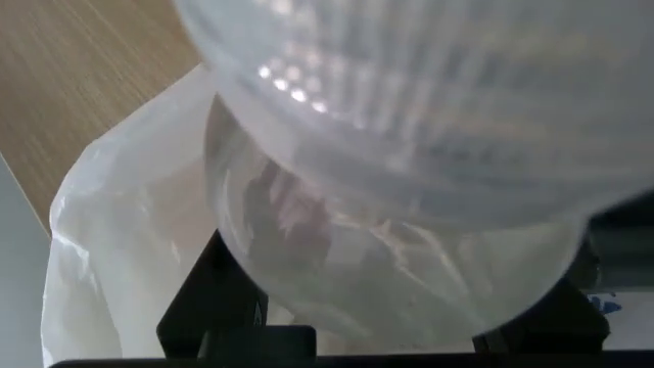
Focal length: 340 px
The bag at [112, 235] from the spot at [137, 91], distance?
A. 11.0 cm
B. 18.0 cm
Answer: B
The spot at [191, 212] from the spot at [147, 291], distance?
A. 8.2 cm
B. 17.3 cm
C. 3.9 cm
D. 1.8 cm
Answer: C
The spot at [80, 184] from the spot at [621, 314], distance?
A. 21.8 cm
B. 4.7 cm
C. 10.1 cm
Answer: A
